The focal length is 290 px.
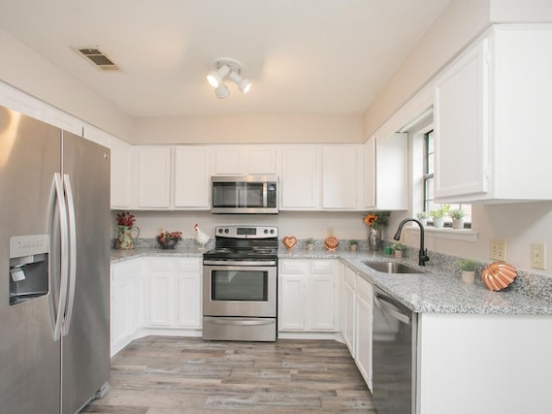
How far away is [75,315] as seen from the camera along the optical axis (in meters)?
1.66

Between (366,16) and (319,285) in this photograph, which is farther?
(319,285)

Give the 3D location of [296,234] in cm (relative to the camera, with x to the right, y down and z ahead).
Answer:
(25, 34, 361)

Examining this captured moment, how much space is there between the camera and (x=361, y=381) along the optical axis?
7.29ft

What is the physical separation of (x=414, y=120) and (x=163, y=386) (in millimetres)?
2708

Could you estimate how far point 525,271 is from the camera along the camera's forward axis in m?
1.40

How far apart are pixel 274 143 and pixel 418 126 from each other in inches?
60.5

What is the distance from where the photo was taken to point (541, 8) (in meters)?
1.25

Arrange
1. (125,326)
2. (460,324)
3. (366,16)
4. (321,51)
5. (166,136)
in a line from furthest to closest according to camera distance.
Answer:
(166,136), (125,326), (321,51), (366,16), (460,324)

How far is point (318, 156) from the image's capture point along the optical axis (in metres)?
3.38

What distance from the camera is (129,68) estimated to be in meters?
2.34

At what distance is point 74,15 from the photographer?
173cm

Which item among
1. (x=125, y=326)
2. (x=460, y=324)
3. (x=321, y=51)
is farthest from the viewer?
(x=125, y=326)

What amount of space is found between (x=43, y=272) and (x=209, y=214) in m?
2.24

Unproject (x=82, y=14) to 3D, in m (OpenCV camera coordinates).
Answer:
(-1.17, -1.17, 1.72)

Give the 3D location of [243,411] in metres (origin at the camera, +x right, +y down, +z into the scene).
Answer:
(-0.22, 1.33, 1.87)

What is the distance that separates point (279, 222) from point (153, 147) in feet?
5.84

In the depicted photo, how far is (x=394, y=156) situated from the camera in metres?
2.86

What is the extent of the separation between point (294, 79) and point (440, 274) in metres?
1.93

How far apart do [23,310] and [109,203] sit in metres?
0.85

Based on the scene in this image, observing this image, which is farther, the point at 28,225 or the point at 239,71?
the point at 239,71

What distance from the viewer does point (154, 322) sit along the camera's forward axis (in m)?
3.01

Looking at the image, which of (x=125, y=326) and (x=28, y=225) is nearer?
(x=28, y=225)
